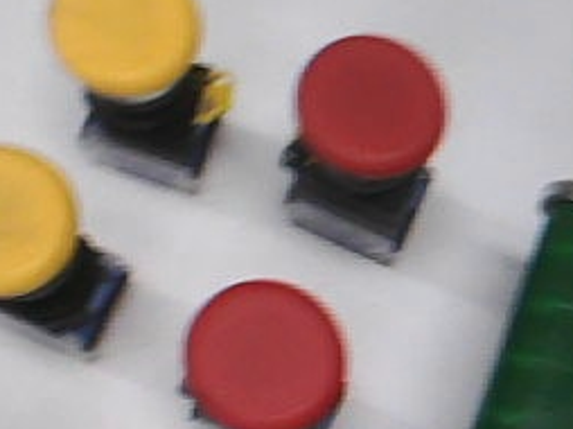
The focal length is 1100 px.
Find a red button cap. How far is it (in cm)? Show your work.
Location: (371, 98)
Endpoints: (298, 107), (445, 107)
Span in pixels = 445 - 298 = 147 px
Actual span ≈ 3.6 cm
Depth = focal length * actual span / span in pixels = 1100 * 3.6 / 147 = 26.9 cm
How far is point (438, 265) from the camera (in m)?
0.34
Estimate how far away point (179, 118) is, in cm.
30.5
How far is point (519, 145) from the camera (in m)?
0.35
